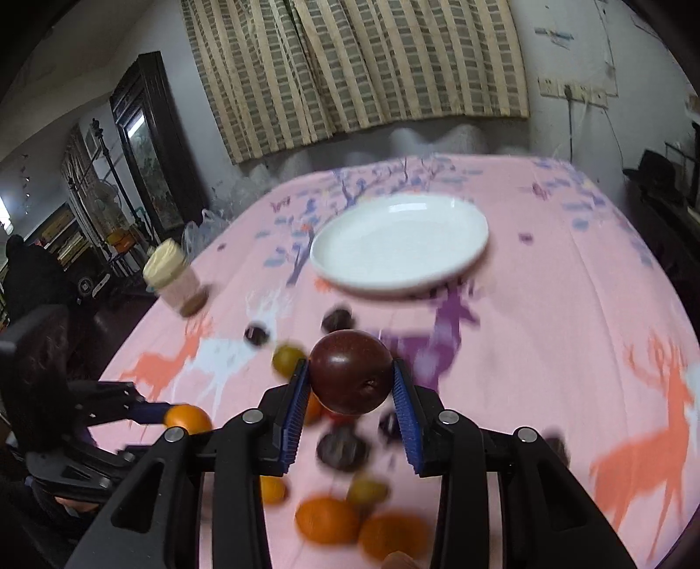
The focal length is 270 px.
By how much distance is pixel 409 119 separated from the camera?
0.869 m

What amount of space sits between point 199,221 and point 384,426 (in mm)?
1731

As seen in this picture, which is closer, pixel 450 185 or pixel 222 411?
pixel 222 411

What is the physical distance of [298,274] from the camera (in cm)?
40.3

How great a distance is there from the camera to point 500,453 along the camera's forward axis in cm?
6.1

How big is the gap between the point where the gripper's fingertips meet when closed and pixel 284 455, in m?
0.067

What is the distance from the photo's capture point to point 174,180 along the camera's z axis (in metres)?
1.256

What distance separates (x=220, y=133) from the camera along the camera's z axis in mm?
1104

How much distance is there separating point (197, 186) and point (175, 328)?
4.702 ft

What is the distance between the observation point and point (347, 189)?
0.607 m

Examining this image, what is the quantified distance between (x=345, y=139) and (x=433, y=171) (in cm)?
68.3

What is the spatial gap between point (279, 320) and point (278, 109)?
1007 mm

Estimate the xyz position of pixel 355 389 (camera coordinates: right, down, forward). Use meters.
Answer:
(0.001, 0.036, 0.103)

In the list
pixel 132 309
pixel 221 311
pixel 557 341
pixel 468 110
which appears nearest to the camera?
pixel 557 341

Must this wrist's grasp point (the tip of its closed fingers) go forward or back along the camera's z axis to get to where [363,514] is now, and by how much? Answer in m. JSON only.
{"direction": "forward", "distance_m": 0.023}

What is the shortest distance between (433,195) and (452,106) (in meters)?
0.714

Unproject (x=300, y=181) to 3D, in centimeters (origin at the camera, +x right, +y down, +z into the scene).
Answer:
(-15.6, -35.3, 75.7)

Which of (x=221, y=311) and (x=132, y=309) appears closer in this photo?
(x=221, y=311)

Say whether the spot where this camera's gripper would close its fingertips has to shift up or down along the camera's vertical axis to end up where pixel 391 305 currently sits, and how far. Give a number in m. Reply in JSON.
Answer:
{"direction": "up", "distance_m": 0.028}

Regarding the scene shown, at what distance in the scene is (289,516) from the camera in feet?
0.517

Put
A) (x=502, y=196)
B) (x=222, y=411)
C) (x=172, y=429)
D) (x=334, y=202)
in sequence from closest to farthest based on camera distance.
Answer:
1. (x=172, y=429)
2. (x=222, y=411)
3. (x=502, y=196)
4. (x=334, y=202)

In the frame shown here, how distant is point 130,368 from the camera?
1.141 feet

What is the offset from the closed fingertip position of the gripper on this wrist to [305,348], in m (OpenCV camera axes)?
(-0.053, 0.019, 0.164)

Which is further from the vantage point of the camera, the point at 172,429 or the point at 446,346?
the point at 446,346

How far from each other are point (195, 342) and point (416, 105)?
101.7cm

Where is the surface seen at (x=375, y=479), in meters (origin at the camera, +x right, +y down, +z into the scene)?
(0.018, 0.138, 0.172)

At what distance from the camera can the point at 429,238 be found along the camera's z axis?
1.246 ft
